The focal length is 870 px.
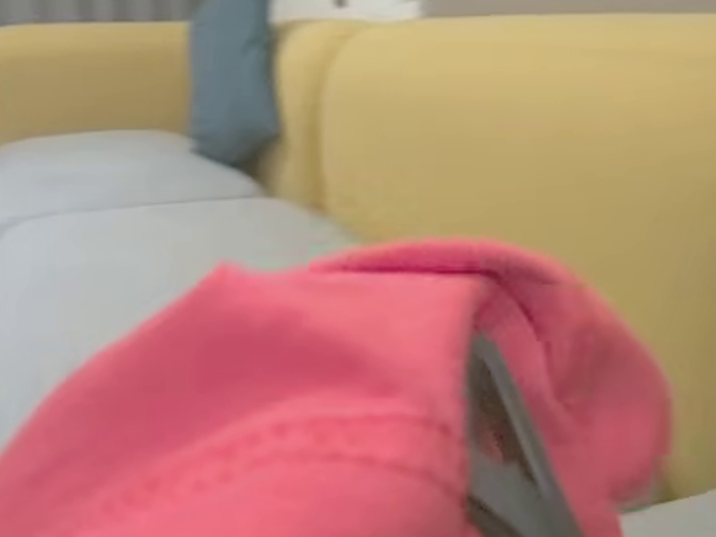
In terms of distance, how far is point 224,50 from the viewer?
194.0cm

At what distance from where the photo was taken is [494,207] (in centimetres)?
104.7

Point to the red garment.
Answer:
[228, 493]

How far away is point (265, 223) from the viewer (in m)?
1.457

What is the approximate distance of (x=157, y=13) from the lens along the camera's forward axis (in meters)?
3.672

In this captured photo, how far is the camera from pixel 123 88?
272.7cm

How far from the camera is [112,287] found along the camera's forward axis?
1.093 meters

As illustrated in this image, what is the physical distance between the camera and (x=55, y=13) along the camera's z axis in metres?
3.541

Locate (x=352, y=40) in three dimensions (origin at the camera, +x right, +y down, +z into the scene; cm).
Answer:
(-0.7, -42.6, 162.7)

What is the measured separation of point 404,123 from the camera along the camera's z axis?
51.43 inches

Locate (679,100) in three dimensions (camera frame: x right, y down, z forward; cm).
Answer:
(28.3, -14.8, 74.4)
